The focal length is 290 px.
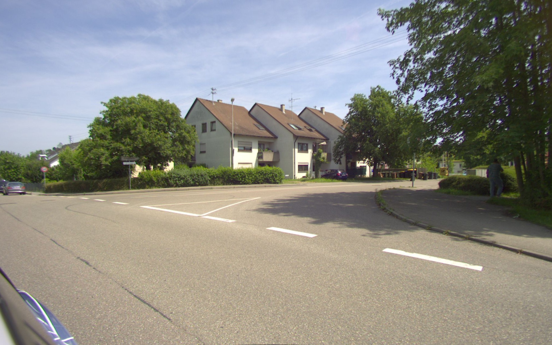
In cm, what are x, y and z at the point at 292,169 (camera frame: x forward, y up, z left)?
(3896, 25, -279)

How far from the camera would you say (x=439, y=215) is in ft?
29.1

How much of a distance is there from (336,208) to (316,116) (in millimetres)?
36248

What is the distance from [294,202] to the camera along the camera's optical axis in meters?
12.9

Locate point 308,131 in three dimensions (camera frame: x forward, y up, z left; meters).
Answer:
(44.52, 6.05, -5.79)

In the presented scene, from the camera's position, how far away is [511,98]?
9140 millimetres

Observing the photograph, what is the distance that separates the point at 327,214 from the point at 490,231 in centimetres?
433

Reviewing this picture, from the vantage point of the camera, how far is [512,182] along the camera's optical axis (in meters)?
14.7

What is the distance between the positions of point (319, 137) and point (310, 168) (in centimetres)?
501

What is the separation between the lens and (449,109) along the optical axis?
36.5 feet

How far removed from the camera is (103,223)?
870cm

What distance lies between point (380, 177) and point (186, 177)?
29.8 m

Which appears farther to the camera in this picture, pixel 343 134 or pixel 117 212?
pixel 343 134

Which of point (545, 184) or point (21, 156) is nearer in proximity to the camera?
point (545, 184)

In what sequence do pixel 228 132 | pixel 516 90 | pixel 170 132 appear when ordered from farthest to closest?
pixel 228 132 → pixel 170 132 → pixel 516 90

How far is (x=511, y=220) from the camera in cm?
835

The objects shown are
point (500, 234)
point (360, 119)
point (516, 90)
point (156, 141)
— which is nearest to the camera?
point (500, 234)

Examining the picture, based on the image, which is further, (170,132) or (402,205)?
(170,132)

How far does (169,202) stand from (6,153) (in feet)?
249

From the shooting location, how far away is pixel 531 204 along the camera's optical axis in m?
10.1

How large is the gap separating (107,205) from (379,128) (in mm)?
30909

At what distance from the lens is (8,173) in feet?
216

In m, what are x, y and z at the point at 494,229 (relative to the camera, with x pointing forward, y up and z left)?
(7.06, -1.38, -5.48)
